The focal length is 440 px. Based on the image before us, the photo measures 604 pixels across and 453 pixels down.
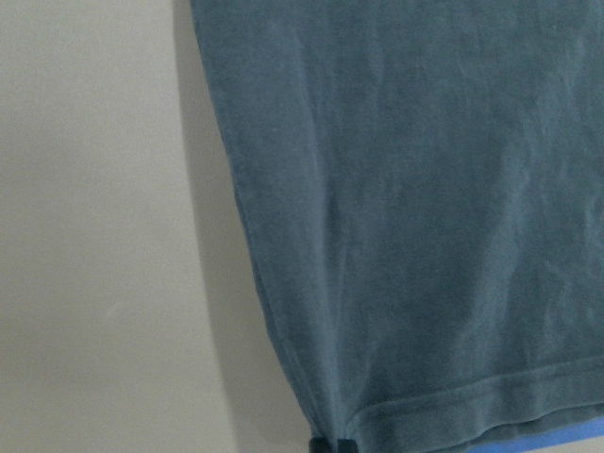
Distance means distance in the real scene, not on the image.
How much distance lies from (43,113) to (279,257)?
0.115 meters

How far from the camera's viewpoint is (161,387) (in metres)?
0.177

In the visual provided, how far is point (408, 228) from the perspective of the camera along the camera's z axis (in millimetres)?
210

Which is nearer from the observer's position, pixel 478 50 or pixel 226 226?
pixel 226 226

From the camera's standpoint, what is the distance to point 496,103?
0.228m

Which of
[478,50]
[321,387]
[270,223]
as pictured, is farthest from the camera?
[478,50]

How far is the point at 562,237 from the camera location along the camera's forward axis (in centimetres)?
22.3

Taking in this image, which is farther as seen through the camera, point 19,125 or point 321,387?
point 19,125

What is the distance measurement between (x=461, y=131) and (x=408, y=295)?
8.8 cm

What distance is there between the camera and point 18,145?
0.178 m

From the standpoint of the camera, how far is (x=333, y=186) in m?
0.202

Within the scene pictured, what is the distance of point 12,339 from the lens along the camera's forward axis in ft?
0.553

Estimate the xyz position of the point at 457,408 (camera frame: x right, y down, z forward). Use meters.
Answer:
(0.069, 0.080, 0.195)

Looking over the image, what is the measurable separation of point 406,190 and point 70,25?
0.548ft

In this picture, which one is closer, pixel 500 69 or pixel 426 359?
pixel 426 359

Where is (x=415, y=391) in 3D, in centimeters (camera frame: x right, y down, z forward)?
(5.0, 7.2, 19.5)

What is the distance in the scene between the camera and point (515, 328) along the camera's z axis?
0.211 m

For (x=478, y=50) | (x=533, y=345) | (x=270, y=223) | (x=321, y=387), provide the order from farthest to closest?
(x=478, y=50), (x=533, y=345), (x=270, y=223), (x=321, y=387)

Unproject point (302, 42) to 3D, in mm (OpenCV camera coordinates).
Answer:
(0, -87, 206)

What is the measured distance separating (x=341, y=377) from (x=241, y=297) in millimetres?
54

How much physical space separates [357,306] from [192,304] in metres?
0.072

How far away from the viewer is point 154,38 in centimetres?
19.5

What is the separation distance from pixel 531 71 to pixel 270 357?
7.87 inches
